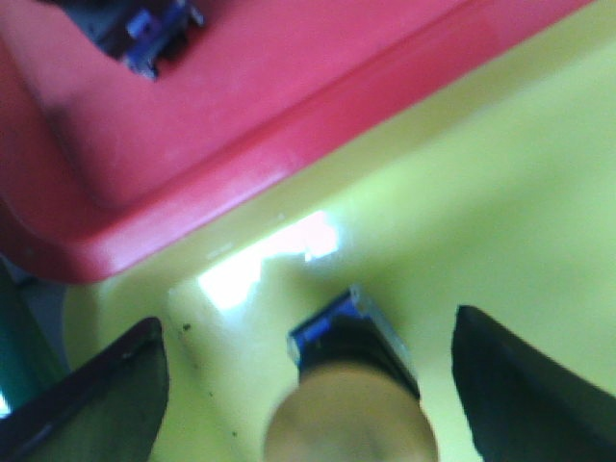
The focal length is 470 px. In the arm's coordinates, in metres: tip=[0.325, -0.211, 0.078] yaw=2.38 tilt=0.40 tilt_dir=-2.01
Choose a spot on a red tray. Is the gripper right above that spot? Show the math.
Red tray: pixel (118, 161)
Going straight down, the gripper lands at: (318, 347)
Offset right in the picture: about -0.084 m
Offset up in the picture: about 0.058 m
Picture right, in the arm's axes = (cos(yaw), sin(yaw)) = (cos(2.38), sin(2.38)) = (-0.724, 0.690)
Picture up, in the arm's axes = (-sin(yaw), cos(yaw)) = (-0.690, -0.724)
Move = offset right * picture right + offset up * picture up = -0.084 * (-0.724, 0.690) + 0.058 * (-0.690, -0.724) = (0.021, -0.100) m
Goal = tip + move = (0.325, -0.211) + (0.021, -0.100) = (0.346, -0.311) m
Length of the move = sqrt(0.021^2 + (-0.100)^2) = 0.102 m
Lined up (within 0.02 m)? 0.102 >= 0.02, so no
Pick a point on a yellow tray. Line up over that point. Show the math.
Yellow tray: pixel (475, 199)
Going straight down, the gripper lands at: (318, 347)
Offset right in the picture: about 0.050 m
Offset up in the picture: about 0.038 m
Picture right, in the arm's axes = (cos(yaw), sin(yaw)) = (cos(2.38), sin(2.38)) = (-0.724, 0.690)
Picture up, in the arm's axes = (-sin(yaw), cos(yaw)) = (-0.690, -0.724)
Move = offset right * picture right + offset up * picture up = 0.050 * (-0.724, 0.690) + 0.038 * (-0.690, -0.724) = (-0.062, 0.007) m
Goal = tip + move = (0.325, -0.211) + (-0.062, 0.007) = (0.263, -0.204) m
Length of the move = sqrt((-0.062)^2 + 0.007^2) = 0.062 m
Lined up before the move (within 0.02 m)? 0.062 >= 0.02, so no
